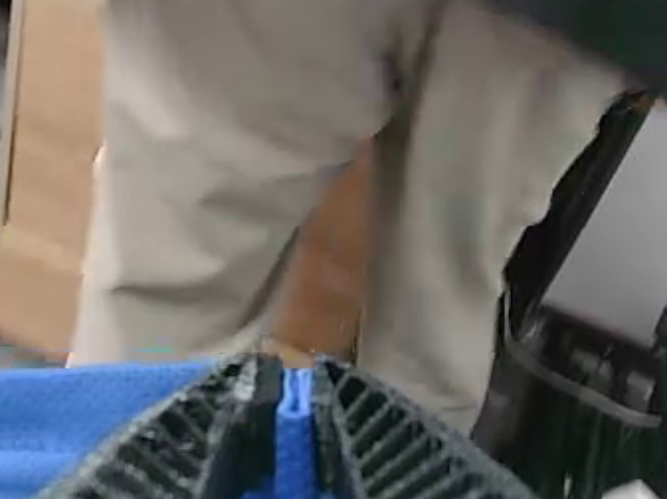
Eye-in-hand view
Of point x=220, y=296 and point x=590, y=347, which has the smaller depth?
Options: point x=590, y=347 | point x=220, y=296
point x=220, y=296
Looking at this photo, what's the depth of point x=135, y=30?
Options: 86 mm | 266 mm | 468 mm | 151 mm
468 mm
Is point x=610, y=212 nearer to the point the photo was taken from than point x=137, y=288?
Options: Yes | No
No
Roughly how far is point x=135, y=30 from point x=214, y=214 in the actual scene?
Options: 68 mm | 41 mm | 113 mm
113 mm
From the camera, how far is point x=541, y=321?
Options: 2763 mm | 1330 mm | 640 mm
1330 mm
